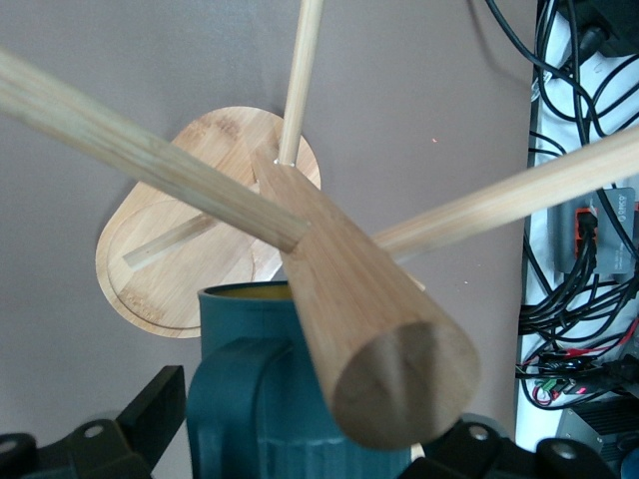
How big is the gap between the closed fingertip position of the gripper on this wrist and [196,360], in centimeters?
24.4

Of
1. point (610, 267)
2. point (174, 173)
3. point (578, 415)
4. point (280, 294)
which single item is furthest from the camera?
point (578, 415)

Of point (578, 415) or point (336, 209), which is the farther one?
point (578, 415)

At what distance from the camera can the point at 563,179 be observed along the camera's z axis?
3.13 inches

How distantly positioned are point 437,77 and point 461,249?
0.556 feet

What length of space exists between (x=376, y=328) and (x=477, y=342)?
437 millimetres

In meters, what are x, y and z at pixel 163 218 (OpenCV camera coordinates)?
(-0.130, -0.021, 0.315)

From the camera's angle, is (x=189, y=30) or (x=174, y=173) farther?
(x=189, y=30)

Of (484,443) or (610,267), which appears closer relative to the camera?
(484,443)

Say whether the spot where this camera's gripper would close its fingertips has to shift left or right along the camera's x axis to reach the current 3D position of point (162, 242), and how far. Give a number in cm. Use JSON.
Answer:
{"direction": "left", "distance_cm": 7.2}

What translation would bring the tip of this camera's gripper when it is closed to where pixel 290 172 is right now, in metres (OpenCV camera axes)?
(-0.005, -0.096, 0.016)

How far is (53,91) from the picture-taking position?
0.064 metres

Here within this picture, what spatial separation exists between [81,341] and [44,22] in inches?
10.01

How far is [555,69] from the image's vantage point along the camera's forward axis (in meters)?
0.309

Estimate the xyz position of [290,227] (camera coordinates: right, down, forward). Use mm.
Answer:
(-8, -4, 95)

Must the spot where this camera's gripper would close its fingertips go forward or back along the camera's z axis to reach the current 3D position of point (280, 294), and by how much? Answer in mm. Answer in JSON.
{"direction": "back", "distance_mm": 23}

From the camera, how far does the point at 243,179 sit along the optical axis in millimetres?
317

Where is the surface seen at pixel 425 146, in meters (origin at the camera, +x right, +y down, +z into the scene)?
(0.094, -0.089, 0.353)

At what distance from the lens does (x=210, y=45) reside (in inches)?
11.46

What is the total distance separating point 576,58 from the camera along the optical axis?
330 millimetres

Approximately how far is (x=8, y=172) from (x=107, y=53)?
0.117 meters

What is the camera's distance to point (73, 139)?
0.222 feet

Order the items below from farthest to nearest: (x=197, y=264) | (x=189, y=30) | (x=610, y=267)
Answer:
(x=610, y=267) → (x=197, y=264) → (x=189, y=30)

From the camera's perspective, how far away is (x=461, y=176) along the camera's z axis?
37.1cm

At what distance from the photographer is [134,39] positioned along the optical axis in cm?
28.0

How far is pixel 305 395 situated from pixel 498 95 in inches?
13.68

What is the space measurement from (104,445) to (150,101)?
0.870 feet
